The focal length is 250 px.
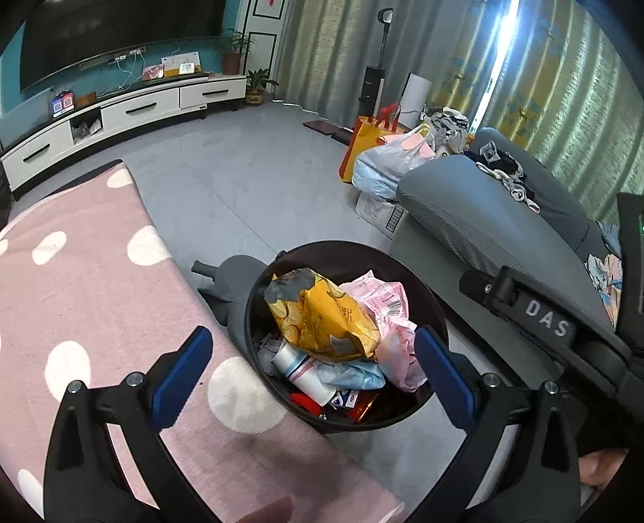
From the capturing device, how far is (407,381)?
0.209m

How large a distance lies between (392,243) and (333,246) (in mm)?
523

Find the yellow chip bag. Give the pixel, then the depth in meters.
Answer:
(322, 318), 0.203 meters

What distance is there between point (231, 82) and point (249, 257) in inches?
73.28

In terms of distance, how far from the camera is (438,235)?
582 millimetres

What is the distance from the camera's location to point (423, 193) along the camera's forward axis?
1.926 feet

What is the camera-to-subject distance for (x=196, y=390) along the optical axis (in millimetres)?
167

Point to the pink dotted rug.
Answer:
(93, 290)

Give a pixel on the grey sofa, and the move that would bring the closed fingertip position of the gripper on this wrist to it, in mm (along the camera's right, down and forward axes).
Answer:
(475,217), offset (412, -140, 392)

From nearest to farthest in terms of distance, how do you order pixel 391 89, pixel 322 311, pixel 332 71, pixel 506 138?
pixel 322 311, pixel 506 138, pixel 391 89, pixel 332 71

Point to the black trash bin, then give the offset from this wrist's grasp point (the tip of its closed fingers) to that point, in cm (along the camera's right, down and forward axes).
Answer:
[437,318], offset (14.7, 3.5, 13.0)

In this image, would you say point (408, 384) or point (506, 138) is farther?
point (506, 138)

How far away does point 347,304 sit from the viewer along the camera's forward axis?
0.809 feet

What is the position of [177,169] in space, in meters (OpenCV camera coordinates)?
(-0.703, -0.466, 1.087)

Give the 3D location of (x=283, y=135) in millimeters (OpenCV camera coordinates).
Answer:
(-208, -870, 1578)

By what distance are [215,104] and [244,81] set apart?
0.330 meters

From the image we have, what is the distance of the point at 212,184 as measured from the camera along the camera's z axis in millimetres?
1042

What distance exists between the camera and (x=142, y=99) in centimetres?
111.7

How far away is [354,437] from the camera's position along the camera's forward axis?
1.630 ft

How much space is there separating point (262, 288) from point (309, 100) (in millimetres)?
2433

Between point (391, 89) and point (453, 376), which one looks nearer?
point (453, 376)
